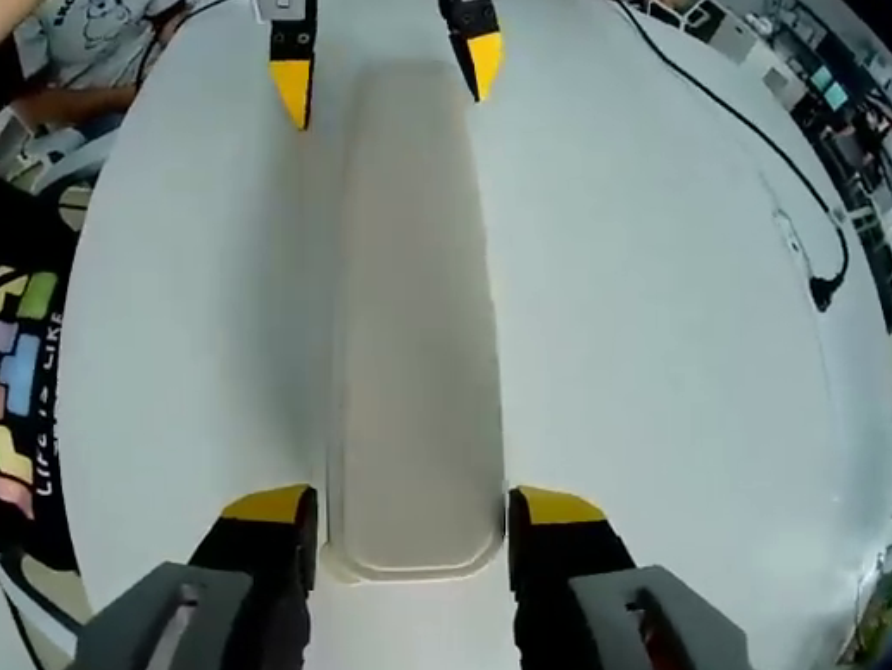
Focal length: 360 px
Planning a pinch grasp: is the case narrower than the 7 cm finger gap? Answer yes or no.
=> Yes.
Find the desk and give the pixel.
=> x=644, y=347
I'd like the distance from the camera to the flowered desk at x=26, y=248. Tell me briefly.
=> This photo doesn't show any flowered desk.
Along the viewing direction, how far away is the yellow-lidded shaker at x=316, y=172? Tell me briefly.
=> This photo doesn't show any yellow-lidded shaker.
